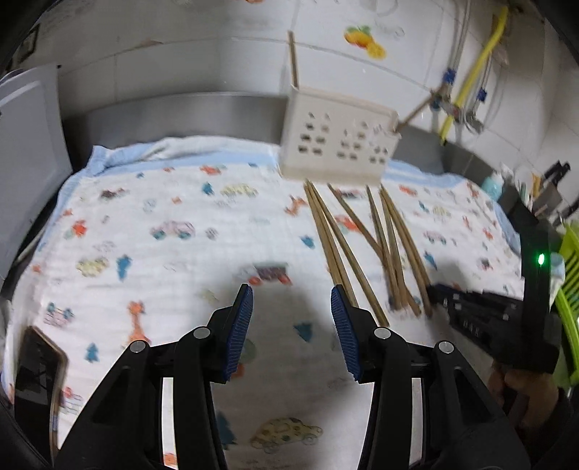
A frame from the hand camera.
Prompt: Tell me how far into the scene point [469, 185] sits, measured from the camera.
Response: It's roughly 47.4 centimeters from the lens.

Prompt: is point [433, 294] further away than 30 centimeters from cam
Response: No

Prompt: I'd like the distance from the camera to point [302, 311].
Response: 19.1 centimeters from the camera.

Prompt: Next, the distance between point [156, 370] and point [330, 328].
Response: Best guess: 15.1 centimeters.

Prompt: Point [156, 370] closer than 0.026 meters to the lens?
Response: No

